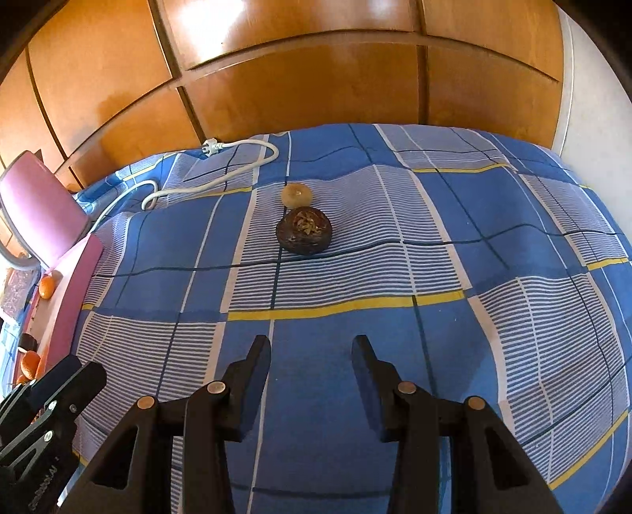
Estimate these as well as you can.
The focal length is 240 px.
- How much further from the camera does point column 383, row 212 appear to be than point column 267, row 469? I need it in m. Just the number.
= 0.097
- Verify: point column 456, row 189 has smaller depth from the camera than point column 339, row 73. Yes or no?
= Yes.
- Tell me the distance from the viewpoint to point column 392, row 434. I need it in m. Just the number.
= 0.061
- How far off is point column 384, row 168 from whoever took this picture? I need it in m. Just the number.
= 0.221
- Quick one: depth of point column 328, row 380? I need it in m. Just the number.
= 0.122
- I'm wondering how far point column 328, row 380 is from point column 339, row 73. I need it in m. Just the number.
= 0.392
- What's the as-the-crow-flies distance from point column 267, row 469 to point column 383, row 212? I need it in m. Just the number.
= 0.197
